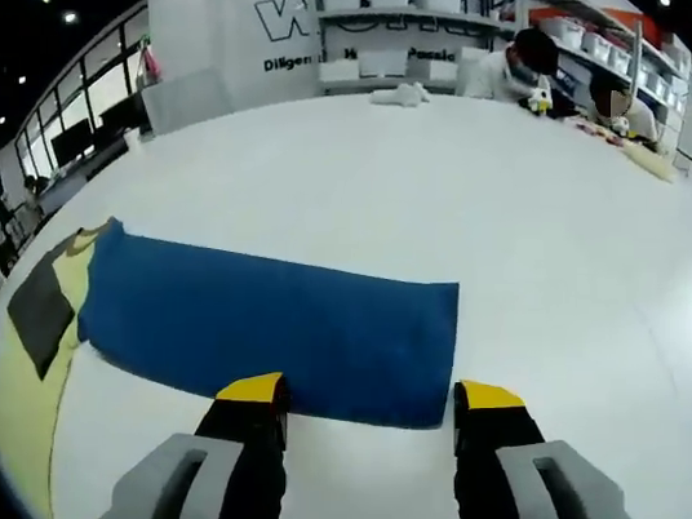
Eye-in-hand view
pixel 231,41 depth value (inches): 69.0
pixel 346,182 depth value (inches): 11.2
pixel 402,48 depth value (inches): 72.2
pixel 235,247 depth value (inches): 8.6
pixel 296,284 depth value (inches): 7.0
